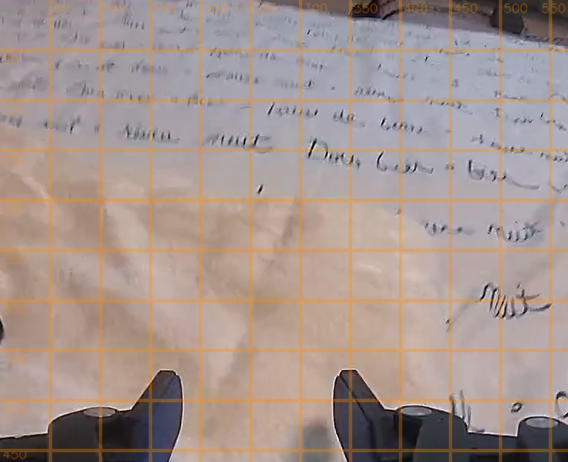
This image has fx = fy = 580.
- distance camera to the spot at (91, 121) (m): 0.392
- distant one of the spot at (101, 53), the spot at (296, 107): spot at (101, 53)
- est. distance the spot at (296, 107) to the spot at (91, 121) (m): 0.156
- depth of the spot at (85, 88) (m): 0.443
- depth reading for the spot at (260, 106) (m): 0.440
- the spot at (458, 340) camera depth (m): 0.244
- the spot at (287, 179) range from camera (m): 0.349
